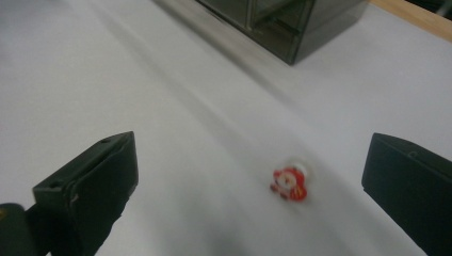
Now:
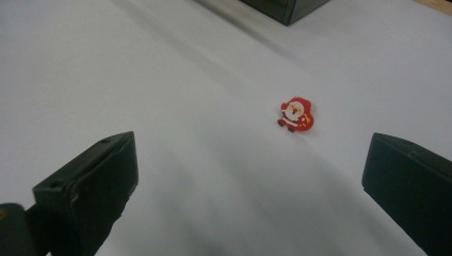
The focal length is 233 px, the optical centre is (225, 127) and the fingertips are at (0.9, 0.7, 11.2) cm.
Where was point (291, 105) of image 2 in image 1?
[283, 175]
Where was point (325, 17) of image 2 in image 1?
[334, 54]
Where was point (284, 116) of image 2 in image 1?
[276, 184]
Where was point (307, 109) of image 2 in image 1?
[300, 181]
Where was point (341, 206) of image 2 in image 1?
out of view
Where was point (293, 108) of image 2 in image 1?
[286, 178]
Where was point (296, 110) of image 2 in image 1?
[289, 180]
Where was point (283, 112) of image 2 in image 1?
[275, 179]
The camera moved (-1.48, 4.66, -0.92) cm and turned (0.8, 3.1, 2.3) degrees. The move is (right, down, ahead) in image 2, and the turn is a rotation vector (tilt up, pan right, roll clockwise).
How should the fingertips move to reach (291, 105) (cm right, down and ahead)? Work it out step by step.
Same point in image 1: (283, 175)
Lens distortion: small
Without the rotation = (283, 175) rotated by (-0.8, -3.1, -2.3) degrees = (272, 176)
Parallax in y = 176 - 105 = 71 px
Pixels from centre = 176 - 127 = 49 px
Depth = (focal length × move down - pixels from centre × move ahead) / parallax = (233 × 4.66 - 49 × (-0.92)) / 71 = (1085.78 - (-45.08)) / 71 = 1130.86 / 71 = 15.9 cm
Right of the camera = (x - centre x) × depth / focal length = (291 - 225) × 15.9 / 233 = 4.5 cm
Down from the camera = (y - centre y) × depth / focal length = (105 - 127) × 15.9 / 233 = -1.5 cm
Offset = (right, down, depth) - fingertips = (4.5, -1.5, 15.9) - (0.9, 0.7, 11.2) = (3.6, -2.2, 4.7) cm
Between the fingers? no
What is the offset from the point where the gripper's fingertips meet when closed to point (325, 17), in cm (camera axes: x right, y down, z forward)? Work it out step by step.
Same point in image 1: (334, 54)
Lens distortion: small
Without the rotation = (334, 54) rotated by (-0.8, -3.1, -2.3) degrees = (316, 55)
Parallax in y = 55 - 17 = 38 px
Pixels from centre = 55 - 127 = -72 px
Depth = (focal length × move down - pixels from centre × move ahead) / parallax = (233 × 4.66 - (-72) × (-0.92)) / 38 = (1085.78 - 66.24) / 38 = 1019.54 / 38 = 26.8 cm
Right of the camera ≈ 11.6 cm
Down from the camera ≈ -12.8 cm
Offset = (right, down, depth) - fingertips = (11.6, -12.8, 26.8) - (0.9, 0.7, 11.2) = (10.7, -13.5, 15.6) cm
Between the fingers? no
